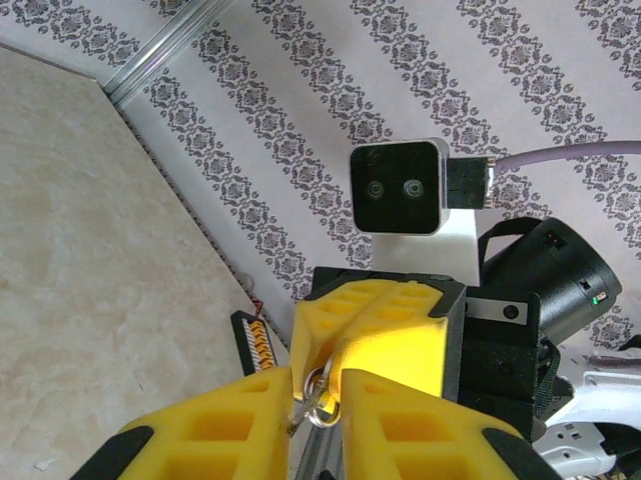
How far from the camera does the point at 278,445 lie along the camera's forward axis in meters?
0.068

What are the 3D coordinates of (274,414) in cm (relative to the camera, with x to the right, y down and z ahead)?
(-0.7, 3.0, 6.9)

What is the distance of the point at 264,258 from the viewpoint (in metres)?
0.772

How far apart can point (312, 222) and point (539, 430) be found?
1.751 ft

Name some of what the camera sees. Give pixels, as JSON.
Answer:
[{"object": "padlock", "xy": [300, 418]}]

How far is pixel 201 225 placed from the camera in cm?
78.7

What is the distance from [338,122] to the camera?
0.715 metres

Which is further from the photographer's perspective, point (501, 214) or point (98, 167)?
point (501, 214)

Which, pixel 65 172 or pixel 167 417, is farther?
pixel 65 172

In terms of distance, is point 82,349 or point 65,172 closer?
point 82,349

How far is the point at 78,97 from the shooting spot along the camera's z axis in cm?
63.0

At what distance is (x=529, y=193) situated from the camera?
2.204 feet

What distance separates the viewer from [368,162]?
180 millimetres

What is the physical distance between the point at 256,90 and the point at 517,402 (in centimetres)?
70.7

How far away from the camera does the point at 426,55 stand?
26.51 inches

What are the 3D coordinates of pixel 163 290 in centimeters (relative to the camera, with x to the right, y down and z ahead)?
(-19.7, 6.2, 51.5)

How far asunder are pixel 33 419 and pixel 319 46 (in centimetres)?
67.4

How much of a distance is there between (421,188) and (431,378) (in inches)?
3.41
